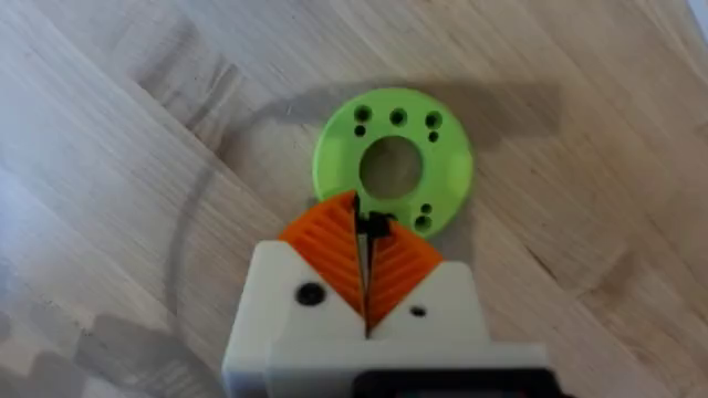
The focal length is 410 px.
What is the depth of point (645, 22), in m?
0.23
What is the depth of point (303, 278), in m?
0.16
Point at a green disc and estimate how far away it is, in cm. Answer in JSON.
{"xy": [392, 112], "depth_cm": 21.5}
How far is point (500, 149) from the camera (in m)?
0.24
